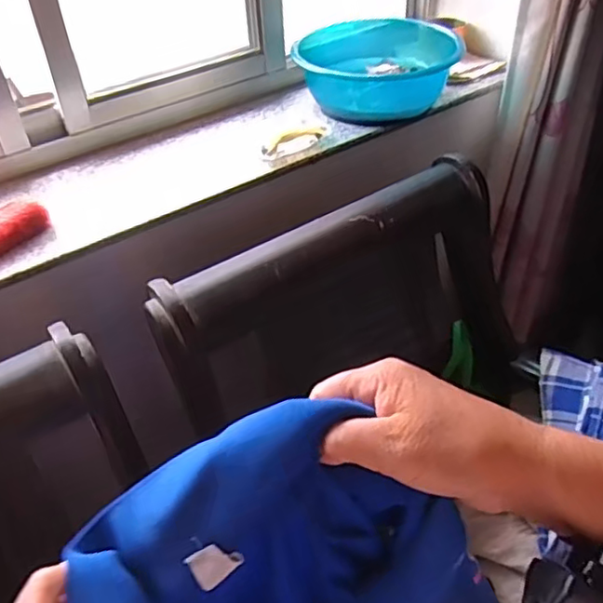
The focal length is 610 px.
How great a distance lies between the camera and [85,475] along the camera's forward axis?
0.810m

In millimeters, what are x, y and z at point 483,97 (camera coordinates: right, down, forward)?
(364, -408, 1222)

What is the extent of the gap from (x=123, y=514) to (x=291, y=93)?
0.996 metres

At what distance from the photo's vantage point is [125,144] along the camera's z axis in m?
1.092

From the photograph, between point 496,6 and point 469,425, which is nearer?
point 469,425

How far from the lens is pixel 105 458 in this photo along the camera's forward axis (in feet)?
2.654

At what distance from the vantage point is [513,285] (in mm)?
1404

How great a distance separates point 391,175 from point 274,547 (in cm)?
127.1

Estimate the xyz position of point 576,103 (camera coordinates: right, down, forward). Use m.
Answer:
(0.518, -0.372, 1.152)

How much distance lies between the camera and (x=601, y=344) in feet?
4.646

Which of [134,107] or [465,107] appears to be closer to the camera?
[134,107]

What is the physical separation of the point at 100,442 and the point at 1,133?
521mm

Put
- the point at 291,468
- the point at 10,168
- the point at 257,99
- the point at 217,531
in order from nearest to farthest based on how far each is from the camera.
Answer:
the point at 291,468
the point at 217,531
the point at 10,168
the point at 257,99

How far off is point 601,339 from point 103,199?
3.690 feet

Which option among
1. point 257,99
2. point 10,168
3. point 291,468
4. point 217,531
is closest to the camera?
point 291,468

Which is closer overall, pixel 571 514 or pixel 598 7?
pixel 571 514

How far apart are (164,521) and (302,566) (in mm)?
85

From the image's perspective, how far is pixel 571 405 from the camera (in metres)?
1.009

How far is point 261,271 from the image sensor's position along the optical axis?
87.0cm

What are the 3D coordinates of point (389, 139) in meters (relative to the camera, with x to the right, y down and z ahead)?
(0.211, -0.389, 1.466)

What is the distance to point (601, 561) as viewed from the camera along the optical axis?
0.261 metres

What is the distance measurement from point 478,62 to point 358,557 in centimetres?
118.5

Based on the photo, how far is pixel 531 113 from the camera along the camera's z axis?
3.867 feet
